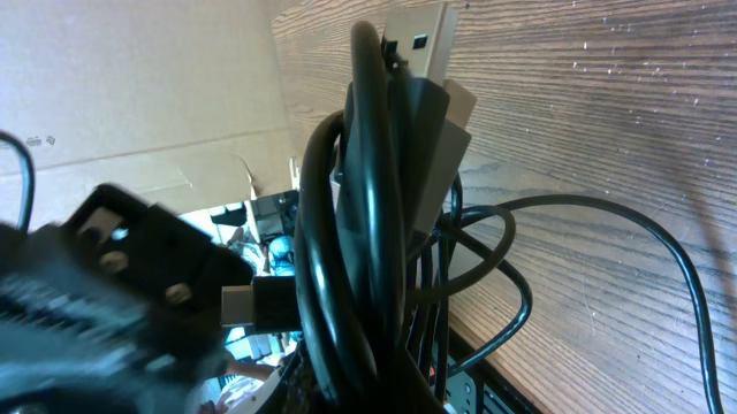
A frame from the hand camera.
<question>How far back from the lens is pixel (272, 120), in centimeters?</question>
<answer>Pixel (272, 120) sits 83.3 centimeters from the camera.</answer>
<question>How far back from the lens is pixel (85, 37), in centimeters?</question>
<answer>Pixel (85, 37) sits 65.5 centimeters from the camera.</answer>
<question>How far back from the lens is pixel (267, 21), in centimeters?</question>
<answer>Pixel (267, 21) sits 76.9 centimeters from the camera.</answer>
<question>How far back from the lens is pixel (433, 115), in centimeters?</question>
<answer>Pixel (433, 115) sits 8.6 centimeters from the camera.</answer>
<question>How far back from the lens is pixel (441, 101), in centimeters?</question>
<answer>Pixel (441, 101) sits 8.6 centimeters from the camera.</answer>
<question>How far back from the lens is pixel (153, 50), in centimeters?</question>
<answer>Pixel (153, 50) sits 70.2 centimeters from the camera.</answer>
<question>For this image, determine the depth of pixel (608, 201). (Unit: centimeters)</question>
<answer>The camera sees pixel (608, 201) at a depth of 20.9 centimeters.</answer>
